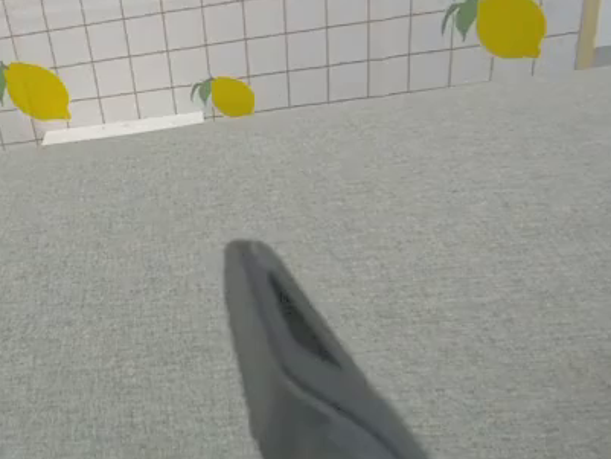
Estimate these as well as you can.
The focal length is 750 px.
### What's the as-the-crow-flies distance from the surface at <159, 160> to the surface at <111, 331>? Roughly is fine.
0.16m

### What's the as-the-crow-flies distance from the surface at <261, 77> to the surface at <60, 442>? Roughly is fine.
0.80m

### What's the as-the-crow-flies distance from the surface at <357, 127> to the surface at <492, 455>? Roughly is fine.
0.24m

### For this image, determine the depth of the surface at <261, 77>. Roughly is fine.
1.02m

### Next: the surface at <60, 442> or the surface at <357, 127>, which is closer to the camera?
the surface at <60, 442>

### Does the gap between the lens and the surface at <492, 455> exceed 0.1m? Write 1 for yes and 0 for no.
1

